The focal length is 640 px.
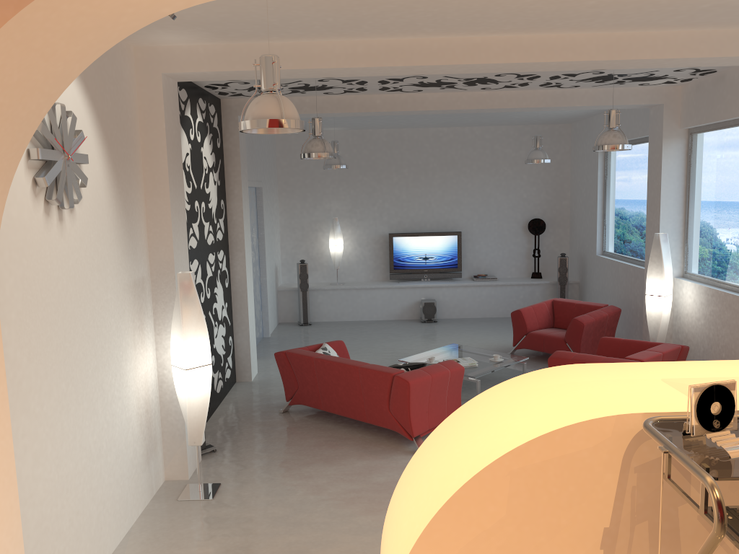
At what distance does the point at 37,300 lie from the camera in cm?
341

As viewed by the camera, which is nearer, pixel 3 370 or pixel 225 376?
pixel 3 370

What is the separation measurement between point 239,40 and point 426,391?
11.0 feet

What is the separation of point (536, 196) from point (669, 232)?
14.3ft

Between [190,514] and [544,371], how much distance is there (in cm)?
353

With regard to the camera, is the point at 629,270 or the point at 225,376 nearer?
the point at 225,376

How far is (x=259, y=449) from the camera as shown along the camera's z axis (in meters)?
5.97

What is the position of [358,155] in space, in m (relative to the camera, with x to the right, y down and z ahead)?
(-0.21, -2.28, 11.99)

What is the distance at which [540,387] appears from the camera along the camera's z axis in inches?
81.5

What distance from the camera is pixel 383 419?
5.96m

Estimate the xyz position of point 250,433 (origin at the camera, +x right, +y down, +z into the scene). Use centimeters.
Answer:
(-119, 156, 635)

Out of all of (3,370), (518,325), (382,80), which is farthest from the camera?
(518,325)

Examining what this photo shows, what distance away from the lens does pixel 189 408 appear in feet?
16.1

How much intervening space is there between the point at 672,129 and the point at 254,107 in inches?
238

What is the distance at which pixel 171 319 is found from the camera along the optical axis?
204 inches

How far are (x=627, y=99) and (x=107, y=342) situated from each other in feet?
21.1

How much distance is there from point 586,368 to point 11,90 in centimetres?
200

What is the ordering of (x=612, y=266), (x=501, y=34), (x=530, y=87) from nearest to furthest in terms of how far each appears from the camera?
(x=501, y=34)
(x=530, y=87)
(x=612, y=266)

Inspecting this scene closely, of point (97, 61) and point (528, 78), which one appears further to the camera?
point (528, 78)

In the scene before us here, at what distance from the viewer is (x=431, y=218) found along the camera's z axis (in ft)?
39.8

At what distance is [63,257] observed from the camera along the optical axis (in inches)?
146

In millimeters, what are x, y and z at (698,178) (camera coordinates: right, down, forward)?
(3868, -1157, 7515)

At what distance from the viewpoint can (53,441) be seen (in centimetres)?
355
